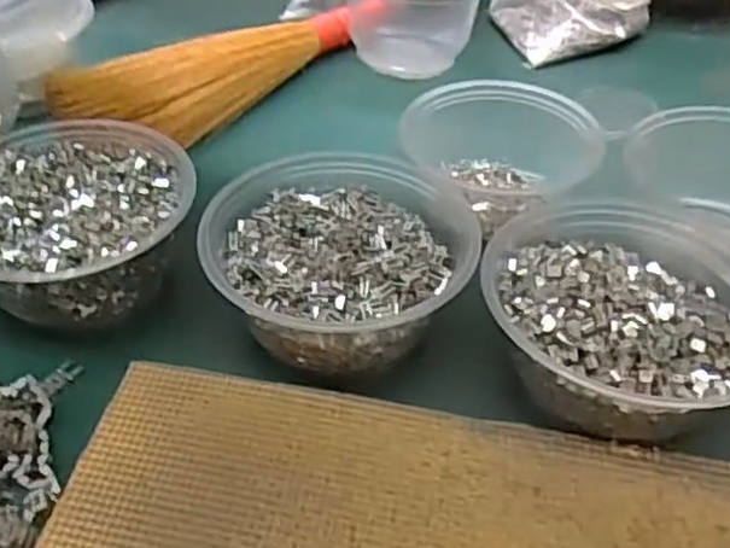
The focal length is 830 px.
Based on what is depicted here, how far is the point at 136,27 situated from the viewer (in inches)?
29.42

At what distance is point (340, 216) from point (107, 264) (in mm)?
121

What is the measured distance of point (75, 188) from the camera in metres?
0.453

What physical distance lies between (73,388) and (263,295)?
0.359ft

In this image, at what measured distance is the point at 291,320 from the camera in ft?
1.251

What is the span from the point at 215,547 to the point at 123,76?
12.92 inches

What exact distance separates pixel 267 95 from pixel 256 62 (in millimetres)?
31

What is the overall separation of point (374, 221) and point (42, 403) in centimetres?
18.8

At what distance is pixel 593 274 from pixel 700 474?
0.327 ft

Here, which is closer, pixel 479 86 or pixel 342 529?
pixel 342 529

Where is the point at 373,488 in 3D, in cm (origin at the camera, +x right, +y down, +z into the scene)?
(0.4, 9.3, 36.2)

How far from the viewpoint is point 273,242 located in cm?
41.9

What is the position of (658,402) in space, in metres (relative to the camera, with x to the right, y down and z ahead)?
(0.124, 0.055, 0.359)

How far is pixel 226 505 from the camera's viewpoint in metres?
0.353

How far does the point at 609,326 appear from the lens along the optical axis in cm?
37.3

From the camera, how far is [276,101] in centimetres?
60.7

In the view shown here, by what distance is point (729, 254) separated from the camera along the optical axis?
1.349ft

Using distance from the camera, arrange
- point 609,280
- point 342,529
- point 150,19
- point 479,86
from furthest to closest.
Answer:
1. point 150,19
2. point 479,86
3. point 609,280
4. point 342,529

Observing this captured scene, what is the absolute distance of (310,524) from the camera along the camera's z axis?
34.7 centimetres

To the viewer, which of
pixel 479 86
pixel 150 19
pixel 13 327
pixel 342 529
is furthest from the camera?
pixel 150 19

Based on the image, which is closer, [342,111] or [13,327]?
[13,327]

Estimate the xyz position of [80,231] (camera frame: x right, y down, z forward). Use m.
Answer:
(-0.143, -0.022, 0.411)
